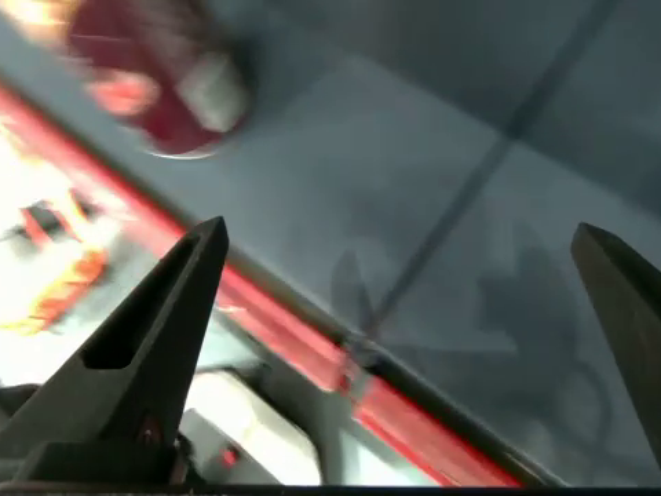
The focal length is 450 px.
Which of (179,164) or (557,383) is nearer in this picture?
(557,383)

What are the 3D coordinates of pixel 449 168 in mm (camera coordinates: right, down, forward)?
(61, -41, 226)

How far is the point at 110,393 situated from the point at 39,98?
274 mm

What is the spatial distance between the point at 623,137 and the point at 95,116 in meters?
0.289

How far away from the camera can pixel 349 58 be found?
0.255 meters

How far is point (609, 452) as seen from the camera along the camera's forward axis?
0.573 ft

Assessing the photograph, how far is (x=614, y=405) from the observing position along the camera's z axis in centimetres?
18.0

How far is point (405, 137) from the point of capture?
23.6 cm

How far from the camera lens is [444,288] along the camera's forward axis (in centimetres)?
20.8

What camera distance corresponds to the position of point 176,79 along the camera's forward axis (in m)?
0.192

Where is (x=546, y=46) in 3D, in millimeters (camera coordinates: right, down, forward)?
(119, -112, 239)

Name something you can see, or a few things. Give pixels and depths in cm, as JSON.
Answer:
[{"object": "red edge strip", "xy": [277, 331], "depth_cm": 22.4}]

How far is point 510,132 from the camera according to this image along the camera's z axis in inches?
8.92

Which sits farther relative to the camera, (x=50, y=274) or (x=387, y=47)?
(x=50, y=274)

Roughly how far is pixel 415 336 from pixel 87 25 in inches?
6.78

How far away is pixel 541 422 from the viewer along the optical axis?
0.601ft

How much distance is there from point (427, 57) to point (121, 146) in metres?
0.178

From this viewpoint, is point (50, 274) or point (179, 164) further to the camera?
point (50, 274)
